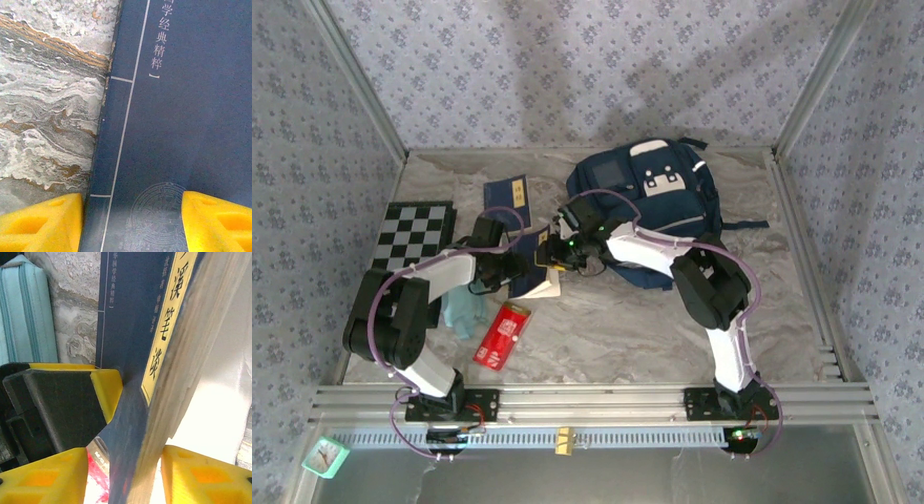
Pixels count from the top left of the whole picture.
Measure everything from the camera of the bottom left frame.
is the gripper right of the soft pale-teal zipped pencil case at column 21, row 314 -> Yes
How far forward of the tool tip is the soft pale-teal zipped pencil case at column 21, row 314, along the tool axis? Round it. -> About 16 centimetres
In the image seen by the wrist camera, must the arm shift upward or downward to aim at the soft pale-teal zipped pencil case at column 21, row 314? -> Up
